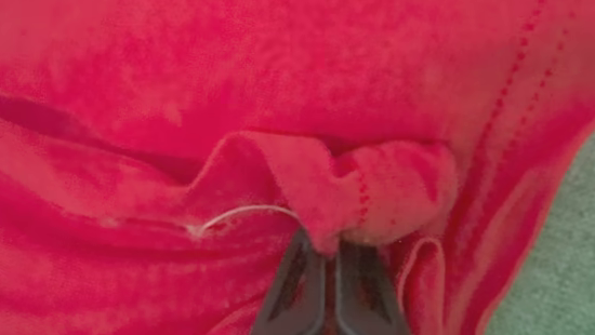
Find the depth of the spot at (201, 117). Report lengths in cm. 10.7 centimeters.
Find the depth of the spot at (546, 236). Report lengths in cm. 9.0 centimeters.
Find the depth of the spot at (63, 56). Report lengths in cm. 11.9 centimeters.
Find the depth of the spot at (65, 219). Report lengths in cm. 11.5 centimeters.
